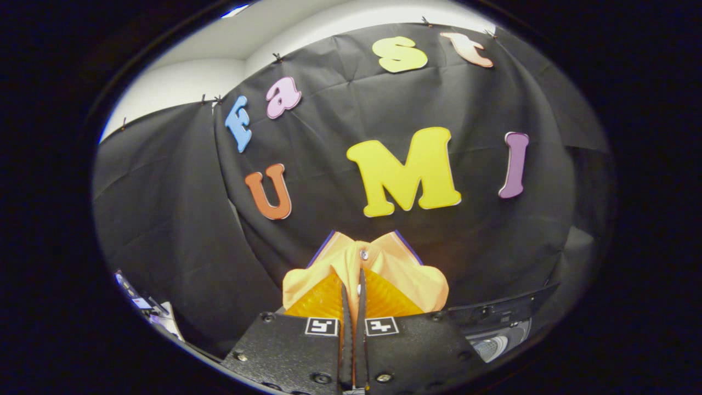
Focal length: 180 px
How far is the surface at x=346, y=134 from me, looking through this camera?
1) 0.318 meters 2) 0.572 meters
2) 0.572 meters
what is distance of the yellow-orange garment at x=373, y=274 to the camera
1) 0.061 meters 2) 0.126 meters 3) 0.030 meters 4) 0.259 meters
2) 0.126 meters
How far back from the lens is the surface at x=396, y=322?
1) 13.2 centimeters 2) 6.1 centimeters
2) 6.1 centimeters
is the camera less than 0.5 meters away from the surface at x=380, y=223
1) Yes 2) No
2) No
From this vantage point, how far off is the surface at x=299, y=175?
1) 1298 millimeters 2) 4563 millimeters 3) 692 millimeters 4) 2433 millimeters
3) 692 millimeters
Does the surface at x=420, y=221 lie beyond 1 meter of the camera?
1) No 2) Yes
1) No
